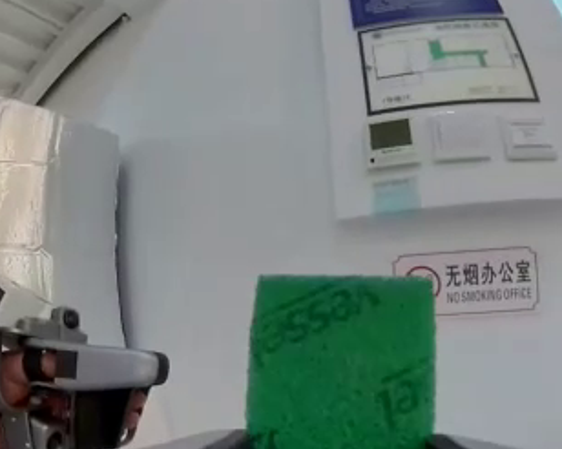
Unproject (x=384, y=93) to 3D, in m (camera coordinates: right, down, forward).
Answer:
(0.175, -0.243, 0.474)

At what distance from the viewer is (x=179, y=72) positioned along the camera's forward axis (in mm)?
812

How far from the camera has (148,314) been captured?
674 mm

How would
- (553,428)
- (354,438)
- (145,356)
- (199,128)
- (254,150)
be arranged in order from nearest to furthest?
1. (354,438)
2. (145,356)
3. (553,428)
4. (254,150)
5. (199,128)

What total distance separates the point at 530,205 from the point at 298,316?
1.599 feet

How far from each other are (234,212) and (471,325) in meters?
0.517

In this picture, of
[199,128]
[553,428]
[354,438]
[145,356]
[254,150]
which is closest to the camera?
[354,438]

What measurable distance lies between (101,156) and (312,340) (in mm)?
852

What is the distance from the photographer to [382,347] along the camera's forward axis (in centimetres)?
8.2

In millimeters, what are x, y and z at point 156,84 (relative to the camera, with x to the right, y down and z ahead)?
(-394, -443, 852)

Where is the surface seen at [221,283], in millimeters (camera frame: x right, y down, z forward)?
(-130, 124, 592)

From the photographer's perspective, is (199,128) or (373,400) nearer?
(373,400)

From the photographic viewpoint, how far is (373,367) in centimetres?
8.0

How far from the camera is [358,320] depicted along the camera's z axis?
0.088 metres

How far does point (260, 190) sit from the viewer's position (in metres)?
0.596

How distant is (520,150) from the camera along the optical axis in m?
0.346

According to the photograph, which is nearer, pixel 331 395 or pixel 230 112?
pixel 331 395

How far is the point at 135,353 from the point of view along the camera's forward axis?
0.163 metres

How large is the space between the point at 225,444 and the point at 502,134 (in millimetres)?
526

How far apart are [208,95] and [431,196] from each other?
0.605 metres

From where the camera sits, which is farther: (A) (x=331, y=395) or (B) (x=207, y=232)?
(B) (x=207, y=232)

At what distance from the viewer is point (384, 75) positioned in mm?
483

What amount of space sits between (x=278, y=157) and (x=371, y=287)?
529mm
